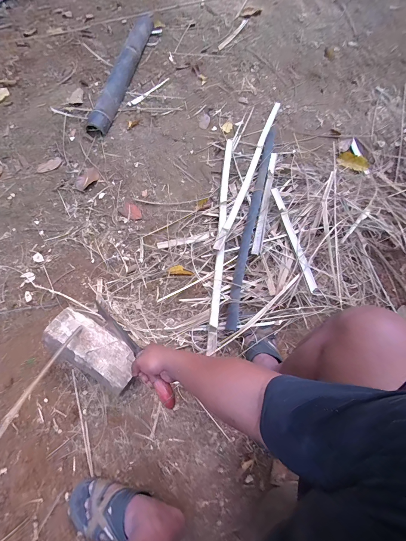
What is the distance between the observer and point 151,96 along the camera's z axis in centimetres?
128.1

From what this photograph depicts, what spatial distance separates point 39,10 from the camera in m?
1.596

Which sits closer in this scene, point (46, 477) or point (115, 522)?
point (115, 522)

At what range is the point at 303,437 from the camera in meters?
0.262

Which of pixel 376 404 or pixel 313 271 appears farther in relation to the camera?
pixel 313 271

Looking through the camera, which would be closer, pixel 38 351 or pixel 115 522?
pixel 115 522

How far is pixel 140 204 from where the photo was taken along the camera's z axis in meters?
1.031

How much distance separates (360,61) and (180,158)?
1.187 m

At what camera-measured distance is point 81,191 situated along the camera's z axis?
1.050 m

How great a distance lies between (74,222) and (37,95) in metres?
0.782

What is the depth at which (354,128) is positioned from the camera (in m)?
1.242

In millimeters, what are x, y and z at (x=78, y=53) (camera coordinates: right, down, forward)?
(-662, -1156, 1429)

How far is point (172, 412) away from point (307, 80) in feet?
5.275

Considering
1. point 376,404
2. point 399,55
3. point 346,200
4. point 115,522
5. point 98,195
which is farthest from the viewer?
point 399,55

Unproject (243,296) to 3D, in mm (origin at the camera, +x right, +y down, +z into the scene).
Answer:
(133, 85, 876)

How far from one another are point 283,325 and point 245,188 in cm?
54.4

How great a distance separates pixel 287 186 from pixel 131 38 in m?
1.190

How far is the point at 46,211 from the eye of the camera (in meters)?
1.020

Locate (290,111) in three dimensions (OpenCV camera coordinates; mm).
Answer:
(413, -748, 1263)

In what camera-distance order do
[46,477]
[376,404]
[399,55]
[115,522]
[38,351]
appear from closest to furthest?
1. [376,404]
2. [115,522]
3. [46,477]
4. [38,351]
5. [399,55]

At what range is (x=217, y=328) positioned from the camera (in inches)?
32.05

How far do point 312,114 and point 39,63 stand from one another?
1396mm

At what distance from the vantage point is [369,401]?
242 mm
